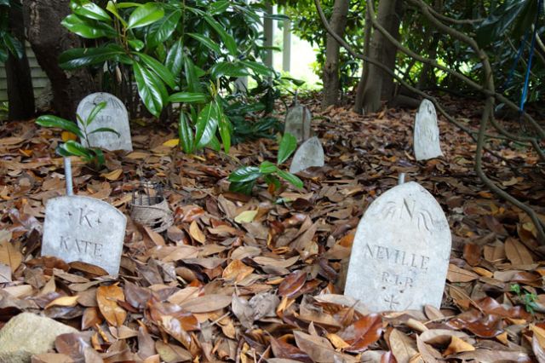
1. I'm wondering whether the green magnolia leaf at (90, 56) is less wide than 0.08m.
Yes.
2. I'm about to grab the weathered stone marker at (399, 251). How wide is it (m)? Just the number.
0.27
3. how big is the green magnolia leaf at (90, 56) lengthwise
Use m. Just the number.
0.22
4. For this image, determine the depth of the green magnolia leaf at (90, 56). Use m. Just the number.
2.47
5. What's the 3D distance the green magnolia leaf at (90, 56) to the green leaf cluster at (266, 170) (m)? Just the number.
0.72
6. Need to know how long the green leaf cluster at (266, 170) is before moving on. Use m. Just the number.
0.29
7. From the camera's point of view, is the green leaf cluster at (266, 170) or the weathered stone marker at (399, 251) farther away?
green leaf cluster
